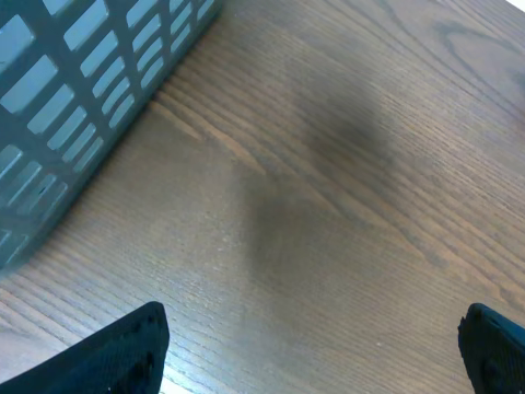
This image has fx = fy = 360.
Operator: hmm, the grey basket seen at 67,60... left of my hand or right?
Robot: left
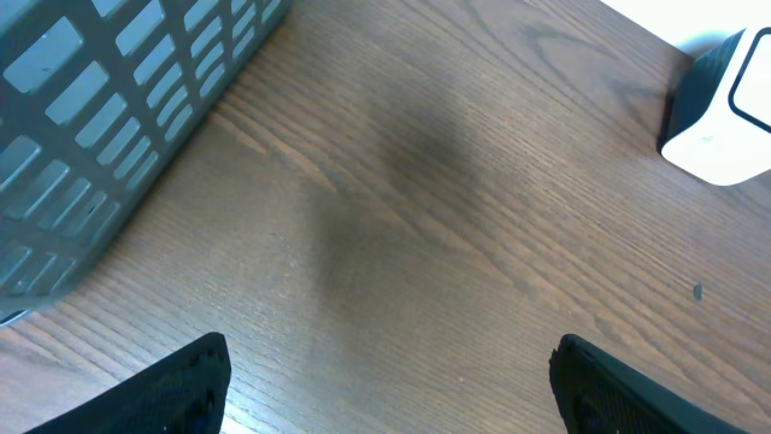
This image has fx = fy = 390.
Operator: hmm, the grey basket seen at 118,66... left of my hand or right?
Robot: left
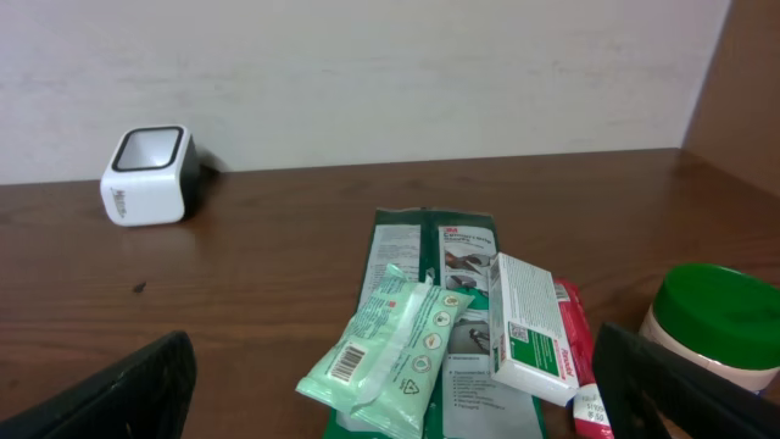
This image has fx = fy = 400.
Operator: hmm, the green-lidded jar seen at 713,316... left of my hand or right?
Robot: right
